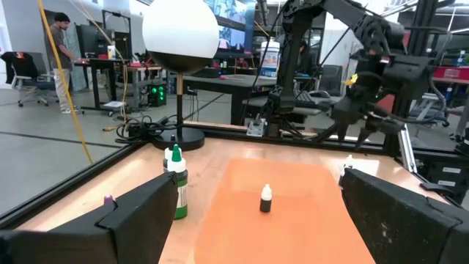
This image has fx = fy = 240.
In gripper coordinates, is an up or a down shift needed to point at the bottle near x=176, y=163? down
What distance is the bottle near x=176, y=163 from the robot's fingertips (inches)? 10.5
